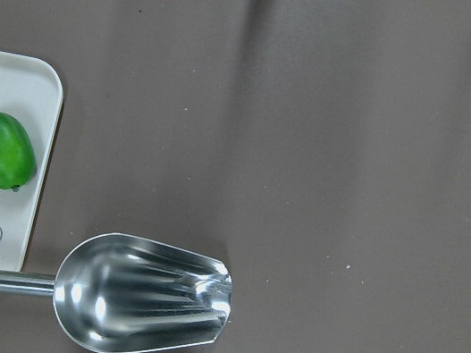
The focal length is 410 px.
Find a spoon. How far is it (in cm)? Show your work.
Pixel: (130, 294)
Edges: (84, 241), (84, 347)
Span in the image = 347 - 241 = 106 px
Physical span ≈ 8.7 cm
Depth = focal length × physical span / span in the image = 410 × 8.7 / 106 = 33.7 cm
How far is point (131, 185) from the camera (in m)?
0.383
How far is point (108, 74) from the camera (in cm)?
39.1
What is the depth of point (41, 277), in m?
0.338
